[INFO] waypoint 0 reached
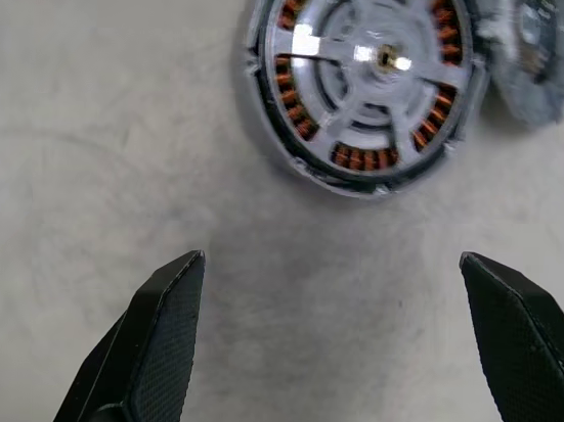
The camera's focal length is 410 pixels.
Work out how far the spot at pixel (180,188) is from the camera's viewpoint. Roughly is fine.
~0.12 m
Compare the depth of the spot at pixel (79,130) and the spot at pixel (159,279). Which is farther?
the spot at pixel (79,130)
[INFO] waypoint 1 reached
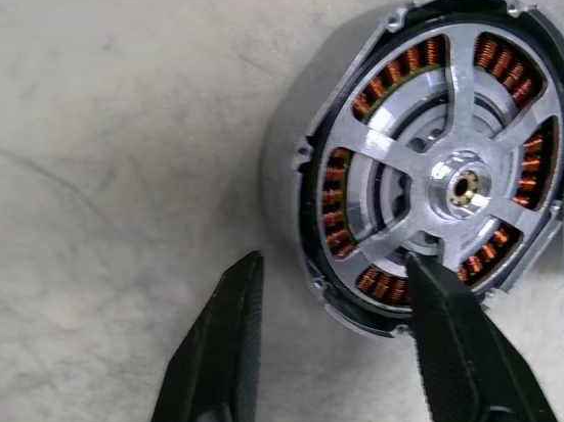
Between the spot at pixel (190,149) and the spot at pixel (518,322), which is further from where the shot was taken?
the spot at pixel (518,322)
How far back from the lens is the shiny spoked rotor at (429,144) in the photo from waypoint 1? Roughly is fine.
~0.10 m
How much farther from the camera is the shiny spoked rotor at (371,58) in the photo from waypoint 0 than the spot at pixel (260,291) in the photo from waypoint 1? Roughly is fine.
0.04 m
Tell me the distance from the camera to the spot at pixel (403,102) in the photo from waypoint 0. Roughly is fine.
~0.14 m
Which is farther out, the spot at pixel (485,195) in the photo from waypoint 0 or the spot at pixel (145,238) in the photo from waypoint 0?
the spot at pixel (485,195) in the photo from waypoint 0
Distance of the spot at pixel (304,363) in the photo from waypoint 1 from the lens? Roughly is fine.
~0.12 m
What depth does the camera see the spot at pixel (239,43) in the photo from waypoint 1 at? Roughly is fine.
~0.09 m
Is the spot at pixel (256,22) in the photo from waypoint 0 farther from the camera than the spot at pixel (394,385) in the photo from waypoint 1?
no
